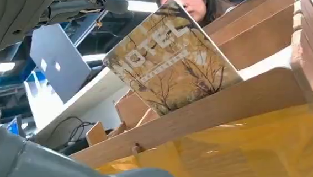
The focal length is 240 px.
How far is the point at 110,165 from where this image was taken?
0.164 m

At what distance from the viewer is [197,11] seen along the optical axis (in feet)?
2.470

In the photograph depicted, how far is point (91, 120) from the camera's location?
99.2cm

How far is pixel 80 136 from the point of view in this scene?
995 millimetres

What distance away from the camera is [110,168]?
16.5cm
